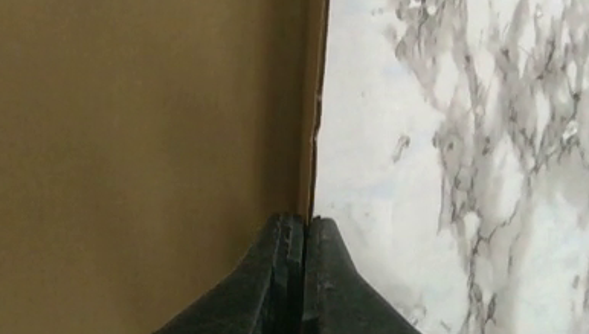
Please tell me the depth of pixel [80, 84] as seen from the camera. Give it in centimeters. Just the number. 18.2
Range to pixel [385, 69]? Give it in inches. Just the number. 10.7
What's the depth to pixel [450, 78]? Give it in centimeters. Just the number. 28.8
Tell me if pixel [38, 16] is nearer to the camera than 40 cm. Yes
